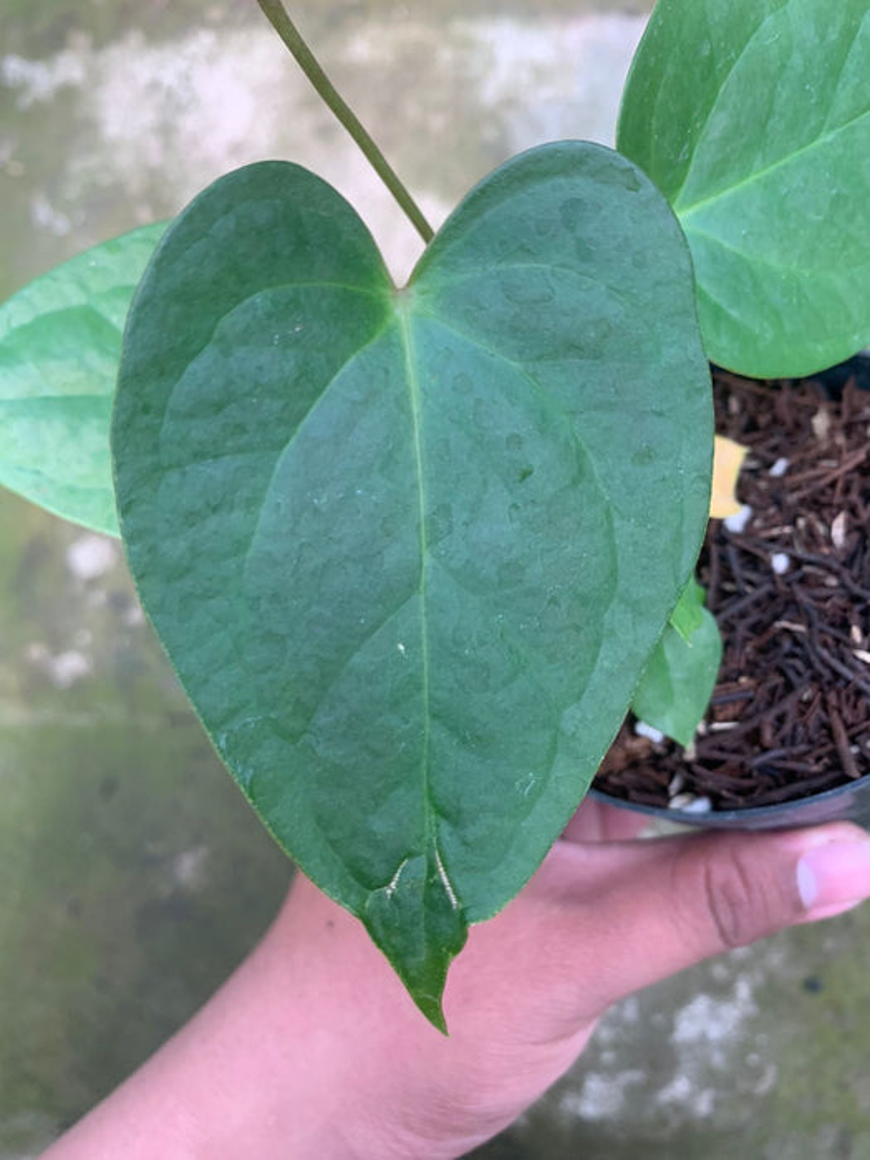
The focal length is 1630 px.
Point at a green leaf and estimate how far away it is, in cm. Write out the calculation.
Location: (418, 516)
Edges: (418, 1000), (497, 171)
Apparent span = sqrt((497 - 418)^2 + (1000 - 171)^2) = 833 px
Real span ≈ 15.8 cm
Depth = focal length * real span / apparent span = 1630 * 15.8 / 833 = 30.9 cm
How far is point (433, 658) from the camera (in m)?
0.309
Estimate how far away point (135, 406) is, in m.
0.299
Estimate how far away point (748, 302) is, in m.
0.409
